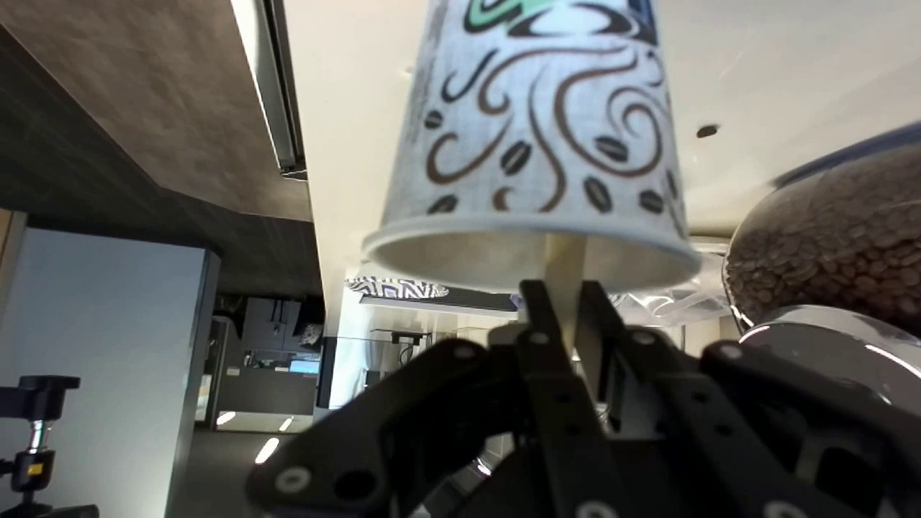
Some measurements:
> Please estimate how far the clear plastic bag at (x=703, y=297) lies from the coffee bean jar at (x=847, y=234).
21.9 cm
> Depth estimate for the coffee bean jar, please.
26.1 cm
